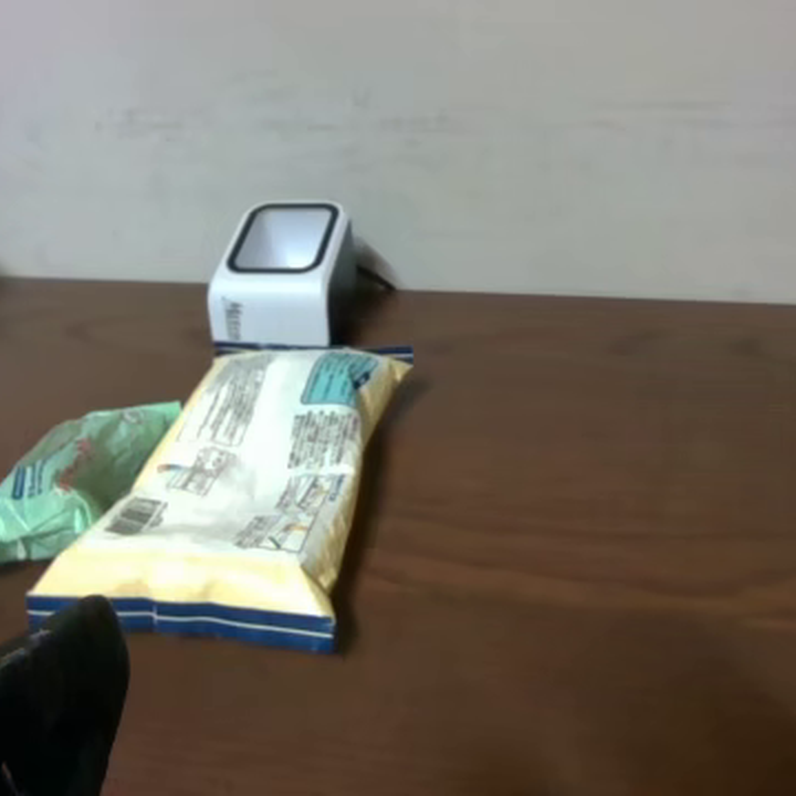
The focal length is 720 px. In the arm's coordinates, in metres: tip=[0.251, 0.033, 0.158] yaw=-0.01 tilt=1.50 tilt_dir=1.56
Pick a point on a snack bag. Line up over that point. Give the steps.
Snack bag: pixel (211, 553)
Where the gripper would land: below the picture
Offset right in the picture ≈ -0.117 m
Offset up in the picture ≈ 0.162 m
Picture right, in the arm's axes = (cos(yaw), sin(yaw)) = (cos(-0.01), sin(-0.01)) = (1.000, -0.010)
Picture up, in the arm's axes = (-sin(yaw), cos(yaw)) = (0.010, 1.000)
Move = offset right · picture right + offset up · picture up = -0.117 · (1.000, -0.010) + 0.162 · (0.010, 1.000) = (-0.115, 0.163) m
Target = tip + move = (0.251, 0.033) + (-0.115, 0.163) = (0.136, 0.196) m
Length of the move = √((-0.115)² + 0.163²) = 0.199 m
Already lined up (within 0.02 m)? 0.199 ≥ 0.02, so no
